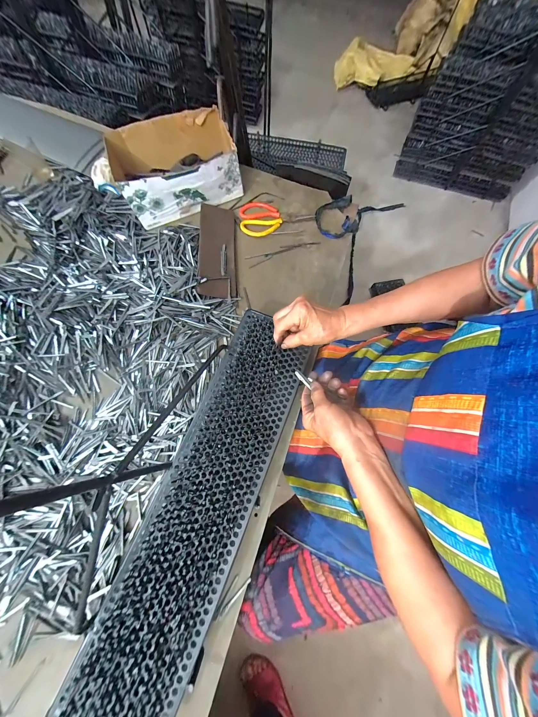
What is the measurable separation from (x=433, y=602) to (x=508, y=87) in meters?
1.628

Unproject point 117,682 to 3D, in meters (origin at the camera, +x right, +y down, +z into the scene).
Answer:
(-0.185, 0.395, 0.290)

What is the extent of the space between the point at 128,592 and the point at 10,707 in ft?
0.859

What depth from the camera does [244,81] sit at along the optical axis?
142.1cm

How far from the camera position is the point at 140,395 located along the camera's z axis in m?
0.469

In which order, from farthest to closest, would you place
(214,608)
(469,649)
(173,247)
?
(173,247) → (214,608) → (469,649)

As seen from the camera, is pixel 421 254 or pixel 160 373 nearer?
pixel 160 373

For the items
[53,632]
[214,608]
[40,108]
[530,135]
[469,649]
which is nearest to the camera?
[469,649]

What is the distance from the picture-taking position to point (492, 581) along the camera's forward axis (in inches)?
6.93

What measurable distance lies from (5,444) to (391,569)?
631 mm

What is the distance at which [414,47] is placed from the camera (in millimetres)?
1447

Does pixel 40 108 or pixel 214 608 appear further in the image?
pixel 40 108

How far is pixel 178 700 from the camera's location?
29.1 centimetres

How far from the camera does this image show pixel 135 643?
0.304 metres

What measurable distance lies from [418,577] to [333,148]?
1.085 m

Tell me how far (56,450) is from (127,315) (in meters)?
0.287

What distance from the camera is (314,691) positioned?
0.751 metres

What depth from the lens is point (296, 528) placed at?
0.440m

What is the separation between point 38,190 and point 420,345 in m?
0.996

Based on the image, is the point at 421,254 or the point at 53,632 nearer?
the point at 53,632

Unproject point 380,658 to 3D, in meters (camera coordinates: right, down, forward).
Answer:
(0.371, 1.001, 0.794)

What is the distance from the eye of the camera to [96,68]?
2.929 ft

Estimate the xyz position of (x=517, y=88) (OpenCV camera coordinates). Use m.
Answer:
(0.947, -1.030, 0.908)
